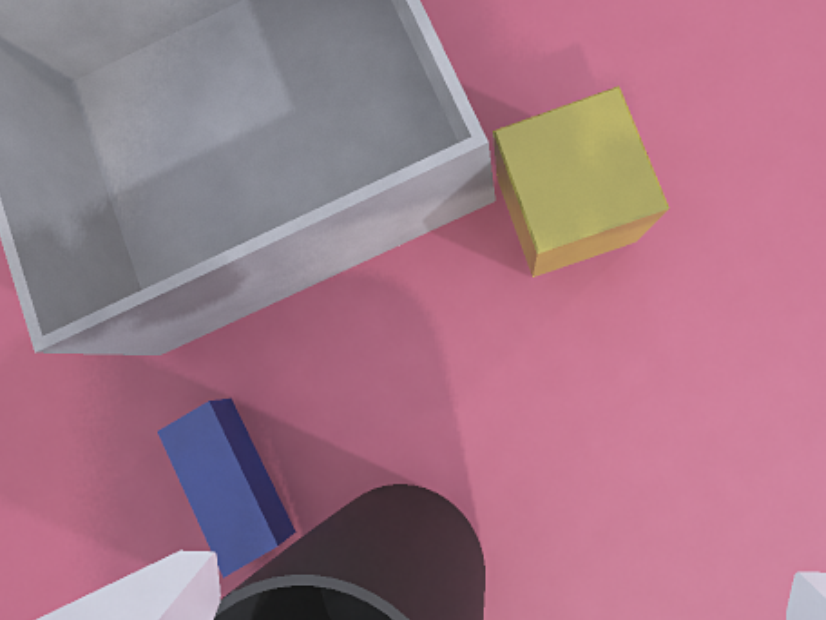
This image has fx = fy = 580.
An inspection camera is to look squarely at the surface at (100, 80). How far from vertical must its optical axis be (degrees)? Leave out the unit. 1
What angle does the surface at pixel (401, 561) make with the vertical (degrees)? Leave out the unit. 1
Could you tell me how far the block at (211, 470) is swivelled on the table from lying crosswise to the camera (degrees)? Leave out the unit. 61
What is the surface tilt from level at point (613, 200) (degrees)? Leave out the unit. 0
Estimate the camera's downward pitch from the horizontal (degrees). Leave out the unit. 79
